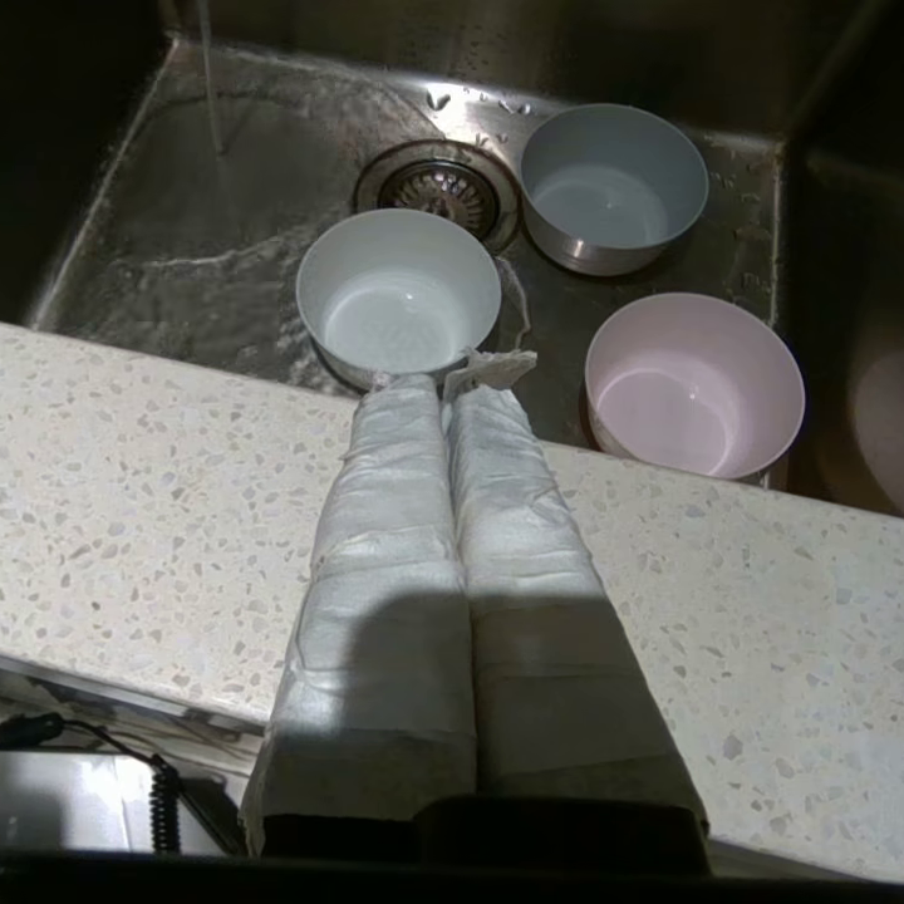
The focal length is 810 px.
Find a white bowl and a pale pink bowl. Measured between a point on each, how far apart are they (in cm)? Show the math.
White bowl: pixel (399, 296), depth ≈ 53.3 cm
Pale pink bowl: pixel (694, 384), depth ≈ 52.8 cm
Offset in the image plane ≈ 20.3 cm
Depth offset = 53.3 − 52.8 = 0.5 cm
Distance = √(offset in the image plane² + depth offset²) = √(20.3² + 0.5²) = 20.3 cm
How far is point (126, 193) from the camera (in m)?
0.58
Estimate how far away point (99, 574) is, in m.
0.22
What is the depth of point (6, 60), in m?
0.47
